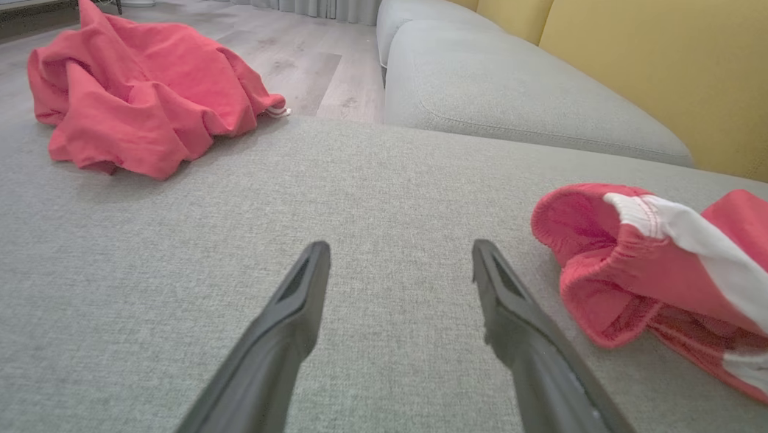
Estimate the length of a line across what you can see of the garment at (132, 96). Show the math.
Physical size ≈ 19.2 cm
Endpoints: (27, 67), (250, 129)
Size in the image = √((250 − 27)² + (129 − 67)²) = 231 px
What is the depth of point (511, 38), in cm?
128.3
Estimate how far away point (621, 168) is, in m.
0.40
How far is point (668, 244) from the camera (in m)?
0.15
